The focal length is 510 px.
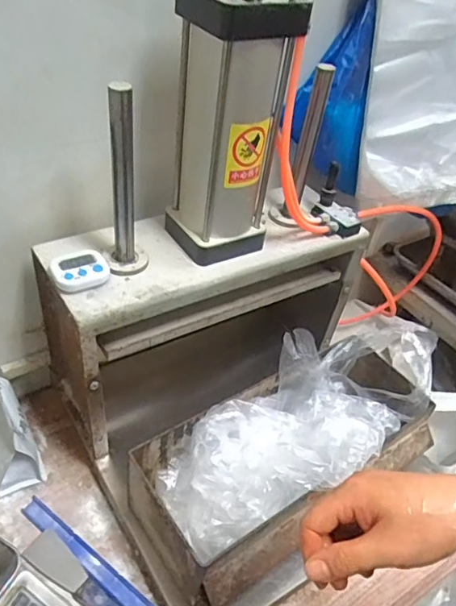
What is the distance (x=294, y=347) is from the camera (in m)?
0.767

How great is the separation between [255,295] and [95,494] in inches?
15.78

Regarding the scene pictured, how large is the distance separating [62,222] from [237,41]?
1.181 feet

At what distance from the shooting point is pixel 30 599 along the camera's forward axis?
606 millimetres

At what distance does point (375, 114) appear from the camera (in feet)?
2.739

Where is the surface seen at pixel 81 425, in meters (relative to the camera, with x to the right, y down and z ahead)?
(-0.244, 0.204, 0.837)

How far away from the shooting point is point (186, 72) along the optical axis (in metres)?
0.629

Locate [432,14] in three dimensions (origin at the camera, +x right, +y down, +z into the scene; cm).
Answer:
(30.1, -42.4, 77.5)

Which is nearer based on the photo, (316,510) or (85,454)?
(316,510)

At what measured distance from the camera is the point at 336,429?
2.123 feet

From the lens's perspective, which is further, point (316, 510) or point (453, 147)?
point (453, 147)

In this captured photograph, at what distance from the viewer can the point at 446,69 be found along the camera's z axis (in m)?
0.844

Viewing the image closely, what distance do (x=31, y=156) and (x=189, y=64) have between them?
0.247 m

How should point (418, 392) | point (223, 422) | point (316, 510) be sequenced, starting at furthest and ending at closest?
point (418, 392)
point (223, 422)
point (316, 510)

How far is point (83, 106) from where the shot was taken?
66.8cm

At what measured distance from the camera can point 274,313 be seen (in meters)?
1.024

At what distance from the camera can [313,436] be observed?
2.199 feet

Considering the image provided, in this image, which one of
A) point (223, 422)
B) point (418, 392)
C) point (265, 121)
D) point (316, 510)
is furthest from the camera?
point (418, 392)

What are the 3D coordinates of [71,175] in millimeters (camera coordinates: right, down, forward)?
(-219, -178, 715)

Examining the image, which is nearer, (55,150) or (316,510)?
(316,510)

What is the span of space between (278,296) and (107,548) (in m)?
0.454

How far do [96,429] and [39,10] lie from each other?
545 millimetres

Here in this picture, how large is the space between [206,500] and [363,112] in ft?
2.145
